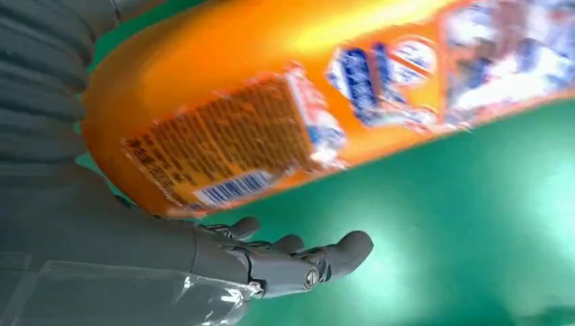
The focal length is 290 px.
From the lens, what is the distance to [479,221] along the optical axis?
0.24 m

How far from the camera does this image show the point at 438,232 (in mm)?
248

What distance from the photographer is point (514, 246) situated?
0.26 metres

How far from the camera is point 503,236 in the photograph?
0.25 meters

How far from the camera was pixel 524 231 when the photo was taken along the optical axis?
0.25 m

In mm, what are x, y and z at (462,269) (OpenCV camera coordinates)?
(172, 103, 286)

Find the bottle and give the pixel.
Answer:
[271, 115]

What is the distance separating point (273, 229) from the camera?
247 millimetres

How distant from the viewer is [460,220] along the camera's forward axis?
238mm

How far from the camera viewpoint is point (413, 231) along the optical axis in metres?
0.25
